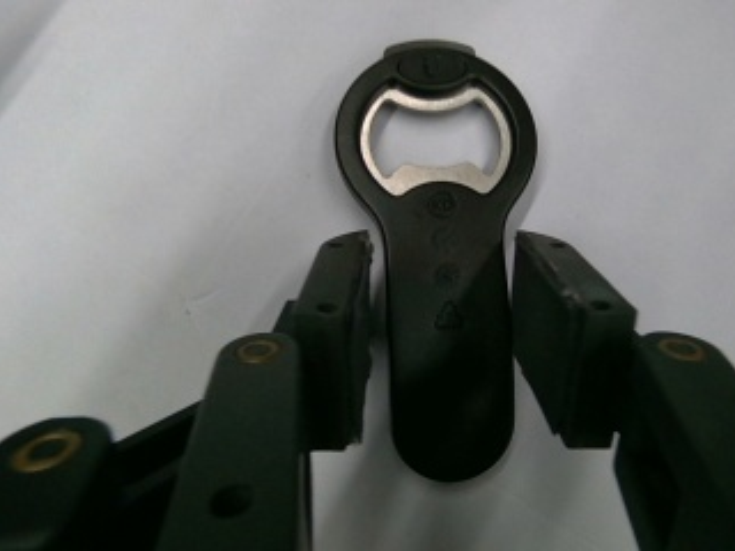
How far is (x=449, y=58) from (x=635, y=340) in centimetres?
8.1

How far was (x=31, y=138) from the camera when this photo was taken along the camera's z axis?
0.402 ft

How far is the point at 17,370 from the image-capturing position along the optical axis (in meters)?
0.115

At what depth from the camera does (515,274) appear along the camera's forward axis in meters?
0.096

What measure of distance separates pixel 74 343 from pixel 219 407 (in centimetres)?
7.2

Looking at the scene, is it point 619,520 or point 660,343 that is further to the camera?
point 619,520

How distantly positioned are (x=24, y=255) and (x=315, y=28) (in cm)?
8.6

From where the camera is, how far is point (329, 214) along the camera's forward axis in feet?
0.389

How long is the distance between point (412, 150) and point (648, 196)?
6.0 centimetres

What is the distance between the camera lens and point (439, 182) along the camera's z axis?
100 mm

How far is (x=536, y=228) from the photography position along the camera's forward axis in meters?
0.117

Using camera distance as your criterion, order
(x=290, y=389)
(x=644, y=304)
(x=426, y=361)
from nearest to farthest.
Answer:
(x=290, y=389) < (x=426, y=361) < (x=644, y=304)

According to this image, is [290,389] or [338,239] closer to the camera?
[290,389]

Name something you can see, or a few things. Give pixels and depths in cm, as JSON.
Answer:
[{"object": "black bottle opener", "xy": [442, 285], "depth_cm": 9.6}, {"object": "white table", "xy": [132, 148], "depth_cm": 12.2}]

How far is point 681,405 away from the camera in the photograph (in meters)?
0.057

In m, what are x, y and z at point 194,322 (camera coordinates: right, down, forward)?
(-0.039, 0.011, 0.116)

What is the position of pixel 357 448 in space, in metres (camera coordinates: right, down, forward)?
(-0.002, 0.039, 0.112)

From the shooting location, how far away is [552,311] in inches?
3.11
